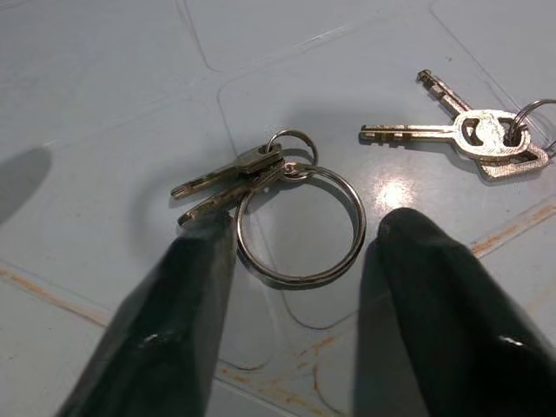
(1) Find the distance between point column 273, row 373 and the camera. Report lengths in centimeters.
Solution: 9.0
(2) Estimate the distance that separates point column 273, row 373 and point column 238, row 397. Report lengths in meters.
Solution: 0.010
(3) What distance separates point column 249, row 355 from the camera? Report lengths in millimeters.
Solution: 93
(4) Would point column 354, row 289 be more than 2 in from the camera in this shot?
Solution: yep
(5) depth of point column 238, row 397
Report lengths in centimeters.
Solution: 8.8
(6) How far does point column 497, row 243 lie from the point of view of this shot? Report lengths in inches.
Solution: 4.2
